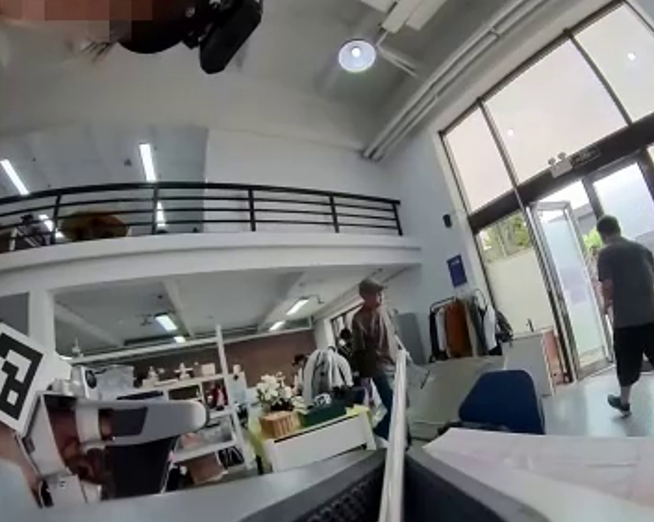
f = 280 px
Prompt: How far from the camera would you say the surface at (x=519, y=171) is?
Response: Roughly 130.9 in.

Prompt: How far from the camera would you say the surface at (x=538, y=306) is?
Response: Roughly 116.7 in.

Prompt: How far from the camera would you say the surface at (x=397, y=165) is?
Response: Roughly 211.8 in.

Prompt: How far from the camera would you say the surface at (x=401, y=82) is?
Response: Roughly 197.1 in.

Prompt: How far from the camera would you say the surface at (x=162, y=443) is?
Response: Roughly 7.6 in.

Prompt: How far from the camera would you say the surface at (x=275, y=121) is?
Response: Roughly 195.6 in.

